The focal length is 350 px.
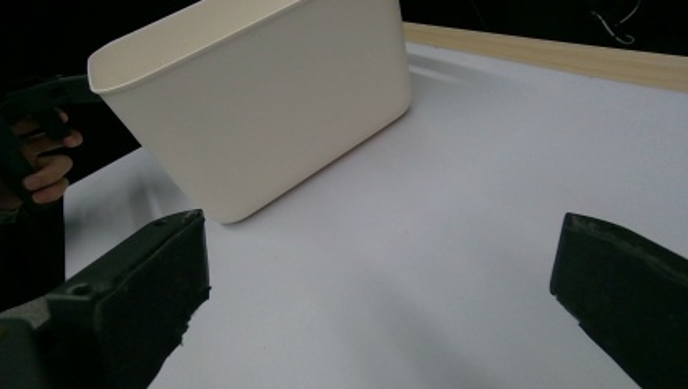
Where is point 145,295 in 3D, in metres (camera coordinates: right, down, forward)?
(-0.036, 0.019, 0.064)

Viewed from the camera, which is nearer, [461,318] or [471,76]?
[461,318]

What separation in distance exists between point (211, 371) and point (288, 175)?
16.2 cm

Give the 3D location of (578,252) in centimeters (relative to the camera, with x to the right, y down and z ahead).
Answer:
(4.5, 1.1, 6.6)

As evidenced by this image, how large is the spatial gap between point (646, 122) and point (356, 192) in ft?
0.744

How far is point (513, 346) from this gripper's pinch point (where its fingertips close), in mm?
129

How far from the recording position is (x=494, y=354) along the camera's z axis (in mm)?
183

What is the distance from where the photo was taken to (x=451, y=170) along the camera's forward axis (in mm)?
289

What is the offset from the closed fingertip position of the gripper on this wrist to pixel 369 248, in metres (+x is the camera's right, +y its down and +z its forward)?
(0.010, 0.033, 0.146)

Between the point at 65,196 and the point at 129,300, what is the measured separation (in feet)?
1.720

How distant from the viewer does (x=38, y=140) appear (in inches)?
13.97

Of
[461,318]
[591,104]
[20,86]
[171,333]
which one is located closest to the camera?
[171,333]

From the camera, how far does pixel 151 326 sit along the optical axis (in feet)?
0.216

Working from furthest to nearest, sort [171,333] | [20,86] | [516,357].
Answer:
[20,86] > [516,357] > [171,333]

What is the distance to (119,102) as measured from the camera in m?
0.224

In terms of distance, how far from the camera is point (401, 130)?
0.351 m

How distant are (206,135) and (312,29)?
0.360ft

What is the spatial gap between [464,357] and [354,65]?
23.0cm

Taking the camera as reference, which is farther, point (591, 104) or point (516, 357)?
point (591, 104)

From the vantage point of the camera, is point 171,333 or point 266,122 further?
point 266,122

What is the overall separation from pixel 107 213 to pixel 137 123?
0.230 m

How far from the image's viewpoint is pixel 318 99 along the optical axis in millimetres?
292

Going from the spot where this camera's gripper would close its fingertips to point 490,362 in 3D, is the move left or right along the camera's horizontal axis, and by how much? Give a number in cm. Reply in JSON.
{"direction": "right", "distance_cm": 6.7}

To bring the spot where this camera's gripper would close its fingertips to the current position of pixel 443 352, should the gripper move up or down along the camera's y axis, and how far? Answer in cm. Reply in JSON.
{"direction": "down", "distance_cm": 8.0}

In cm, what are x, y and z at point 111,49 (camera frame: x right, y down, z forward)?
(-22.4, -14.0, 33.8)

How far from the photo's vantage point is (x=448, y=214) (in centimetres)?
25.8

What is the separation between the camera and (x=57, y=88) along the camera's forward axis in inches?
12.74
